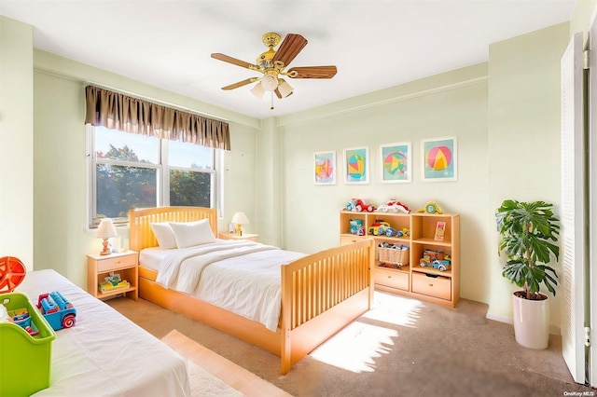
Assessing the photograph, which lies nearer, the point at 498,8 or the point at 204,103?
the point at 498,8

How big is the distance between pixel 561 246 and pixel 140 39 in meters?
4.12

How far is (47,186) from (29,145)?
64 cm

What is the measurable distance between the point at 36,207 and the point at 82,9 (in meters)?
1.93

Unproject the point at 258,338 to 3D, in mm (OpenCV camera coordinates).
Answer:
(-318, 1128, 2291)

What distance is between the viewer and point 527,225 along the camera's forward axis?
93.0 inches

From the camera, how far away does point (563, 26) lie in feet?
8.05

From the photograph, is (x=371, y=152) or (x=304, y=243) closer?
(x=371, y=152)

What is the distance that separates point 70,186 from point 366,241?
326 cm

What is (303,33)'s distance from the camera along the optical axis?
8.26 feet

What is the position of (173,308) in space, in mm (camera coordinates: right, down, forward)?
(-1333, 1174, 3029)

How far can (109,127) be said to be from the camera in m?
3.32

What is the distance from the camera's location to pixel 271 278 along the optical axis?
2291 millimetres

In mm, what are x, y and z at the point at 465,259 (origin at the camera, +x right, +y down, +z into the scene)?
(1975, 725, 3383)

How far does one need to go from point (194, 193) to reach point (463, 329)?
3825 mm

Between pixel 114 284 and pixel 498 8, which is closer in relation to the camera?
pixel 498 8

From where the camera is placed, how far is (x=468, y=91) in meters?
3.31

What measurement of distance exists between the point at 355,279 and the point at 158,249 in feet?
7.91

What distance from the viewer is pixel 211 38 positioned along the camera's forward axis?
2.62 meters

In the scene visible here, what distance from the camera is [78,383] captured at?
3.02 feet

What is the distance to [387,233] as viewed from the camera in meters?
3.76

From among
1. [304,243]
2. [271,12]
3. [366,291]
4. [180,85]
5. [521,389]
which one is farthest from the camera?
[304,243]

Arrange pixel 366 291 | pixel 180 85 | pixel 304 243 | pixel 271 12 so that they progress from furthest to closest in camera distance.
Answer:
pixel 304 243, pixel 180 85, pixel 366 291, pixel 271 12
